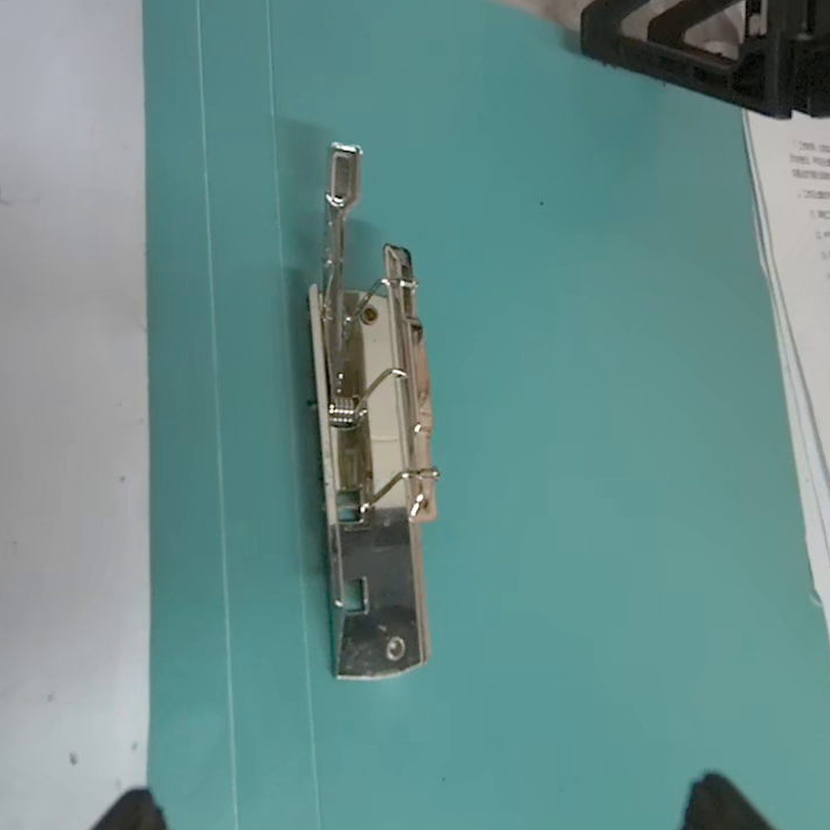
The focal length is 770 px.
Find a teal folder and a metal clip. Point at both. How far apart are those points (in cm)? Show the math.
Teal folder: pixel (427, 829), depth ≈ 20.5 cm
Metal clip: pixel (372, 363), depth ≈ 20.9 cm
Offset in the image plane ≈ 11.6 cm
Depth offset = 20.9 − 20.5 = 0.4 cm
Straight-line distance = √(offset in the image plane² + depth offset²) = √(11.6² + 0.4²) = 11.6 cm
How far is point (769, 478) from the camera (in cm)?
32.0
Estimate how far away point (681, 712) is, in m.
0.27
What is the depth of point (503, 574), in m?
0.23
